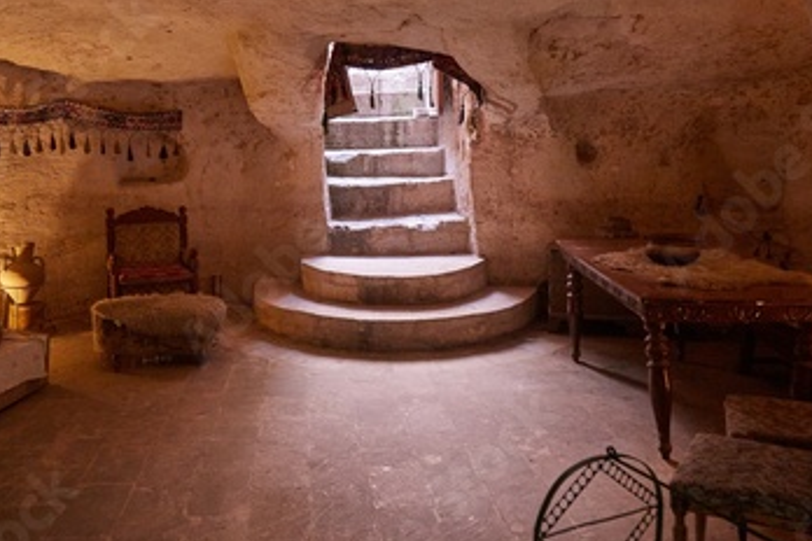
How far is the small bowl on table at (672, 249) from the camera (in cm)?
446.5
